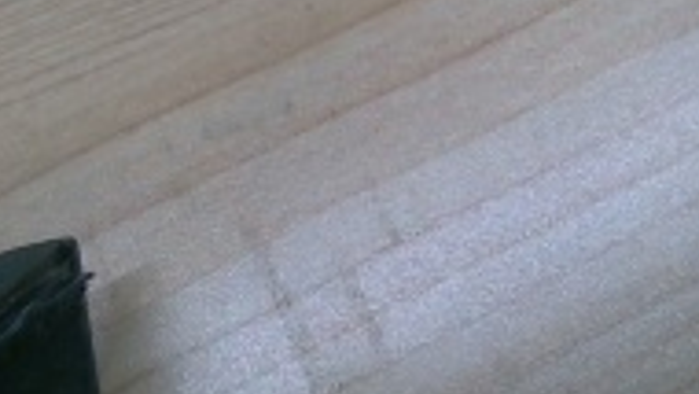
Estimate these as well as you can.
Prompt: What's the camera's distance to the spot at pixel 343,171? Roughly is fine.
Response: 0.11 m

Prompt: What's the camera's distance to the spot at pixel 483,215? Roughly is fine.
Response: 0.10 m

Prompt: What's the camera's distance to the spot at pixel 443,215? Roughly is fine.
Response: 0.11 m

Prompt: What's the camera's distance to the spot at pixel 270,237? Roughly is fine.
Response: 0.11 m

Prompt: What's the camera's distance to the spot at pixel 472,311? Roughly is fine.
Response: 0.10 m

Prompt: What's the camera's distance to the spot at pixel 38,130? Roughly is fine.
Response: 0.11 m

